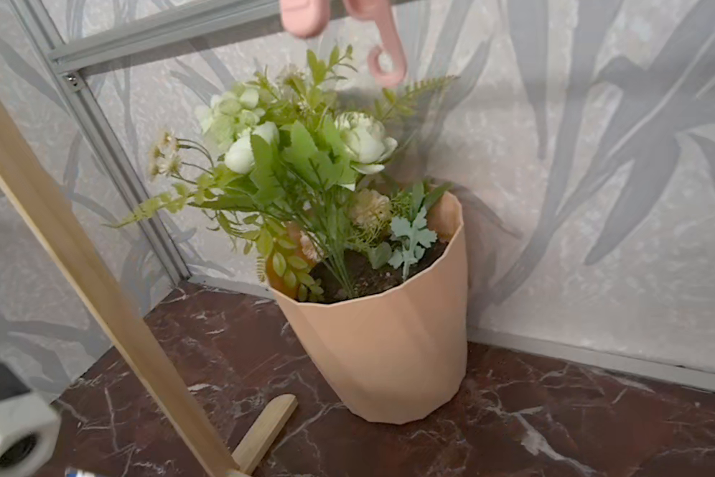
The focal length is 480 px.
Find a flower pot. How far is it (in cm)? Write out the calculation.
Pixel: (387, 343)
Opposite edges: (312, 359), (466, 291)
Size in pixels = √((466 − 312)² + (359 − 291)²) = 168 px
Actual size ≈ 15.9 cm
Distance = focal length × actual size ÷ size in pixels = 480 × 15.9 ÷ 168 = 45.4 cm
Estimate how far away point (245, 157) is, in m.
0.40
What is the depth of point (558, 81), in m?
0.41
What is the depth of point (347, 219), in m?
0.46
